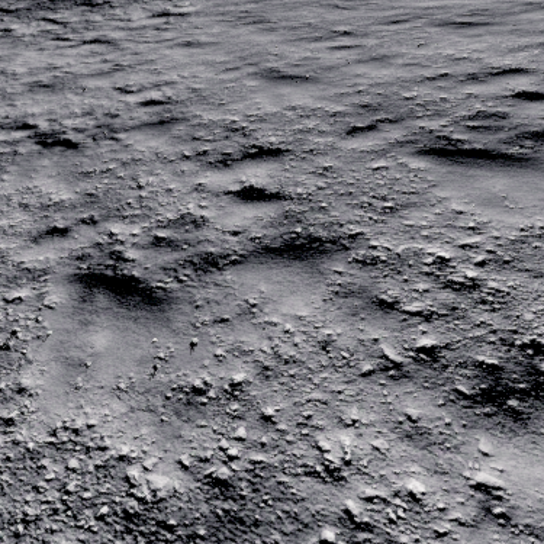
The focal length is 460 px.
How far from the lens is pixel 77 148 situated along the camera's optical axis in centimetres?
677

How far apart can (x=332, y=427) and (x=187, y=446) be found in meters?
0.90

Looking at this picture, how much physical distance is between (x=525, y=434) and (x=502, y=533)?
61 cm

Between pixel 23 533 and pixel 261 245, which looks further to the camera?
pixel 261 245

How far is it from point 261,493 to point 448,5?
475 inches

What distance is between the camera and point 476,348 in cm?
338

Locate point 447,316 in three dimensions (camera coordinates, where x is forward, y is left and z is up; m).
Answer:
(3.62, -1.25, -0.32)

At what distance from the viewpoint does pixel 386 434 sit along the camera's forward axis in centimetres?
291

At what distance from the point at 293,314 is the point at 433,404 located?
1.16 meters

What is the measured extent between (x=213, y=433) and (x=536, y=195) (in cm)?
380

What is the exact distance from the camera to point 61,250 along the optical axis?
15.3 ft

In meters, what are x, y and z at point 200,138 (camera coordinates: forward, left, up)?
(6.61, 1.05, 1.94)

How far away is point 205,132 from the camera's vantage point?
6.76 metres

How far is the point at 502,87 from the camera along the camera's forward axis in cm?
695

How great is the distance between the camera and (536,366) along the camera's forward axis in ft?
10.7

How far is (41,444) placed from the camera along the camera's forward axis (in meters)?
2.92

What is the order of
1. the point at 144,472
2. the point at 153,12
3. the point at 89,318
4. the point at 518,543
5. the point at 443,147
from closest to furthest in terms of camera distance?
1. the point at 518,543
2. the point at 144,472
3. the point at 89,318
4. the point at 443,147
5. the point at 153,12

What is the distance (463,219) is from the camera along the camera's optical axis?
179 inches

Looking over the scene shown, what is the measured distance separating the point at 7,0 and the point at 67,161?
20.2 m

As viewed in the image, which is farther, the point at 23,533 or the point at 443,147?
the point at 443,147

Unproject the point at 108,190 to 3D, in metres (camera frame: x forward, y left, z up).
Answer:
(5.61, 2.08, 1.03)

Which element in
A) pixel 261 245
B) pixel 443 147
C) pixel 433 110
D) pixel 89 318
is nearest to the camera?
pixel 89 318

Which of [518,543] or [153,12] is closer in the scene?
[518,543]
